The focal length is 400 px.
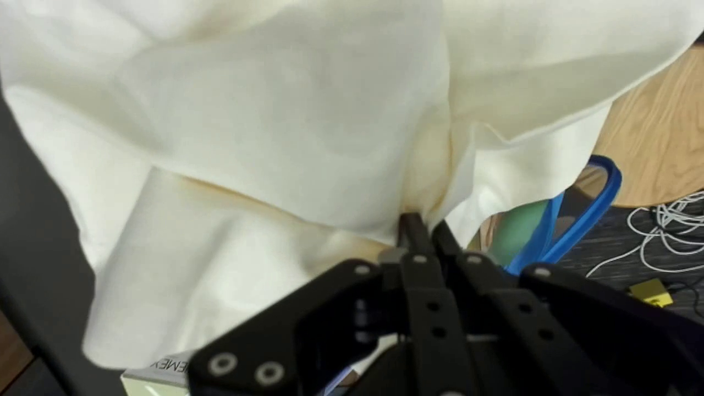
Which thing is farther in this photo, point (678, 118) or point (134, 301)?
point (678, 118)

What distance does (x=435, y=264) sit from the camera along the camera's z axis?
0.124 m

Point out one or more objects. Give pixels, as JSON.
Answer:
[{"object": "cream cloth bag", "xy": [286, 121]}]

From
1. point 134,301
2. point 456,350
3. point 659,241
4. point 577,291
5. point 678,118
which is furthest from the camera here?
point 659,241

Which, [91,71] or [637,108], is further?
[637,108]

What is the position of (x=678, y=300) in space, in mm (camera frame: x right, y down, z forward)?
(1520, 475, 1883)

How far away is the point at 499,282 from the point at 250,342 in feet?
0.227

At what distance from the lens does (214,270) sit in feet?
0.558

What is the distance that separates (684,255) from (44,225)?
3.139 m

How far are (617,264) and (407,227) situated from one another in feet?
6.807

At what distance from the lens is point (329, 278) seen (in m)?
0.114

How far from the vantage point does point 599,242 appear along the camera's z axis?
5.878 ft

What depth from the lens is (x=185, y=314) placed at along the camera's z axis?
0.558 feet

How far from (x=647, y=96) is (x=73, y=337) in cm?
322.5

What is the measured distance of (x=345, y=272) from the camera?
0.383ft

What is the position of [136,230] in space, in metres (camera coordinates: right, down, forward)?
(-0.092, 0.014, 0.172)

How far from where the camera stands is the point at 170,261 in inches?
6.75

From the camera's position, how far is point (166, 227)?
6.75 inches
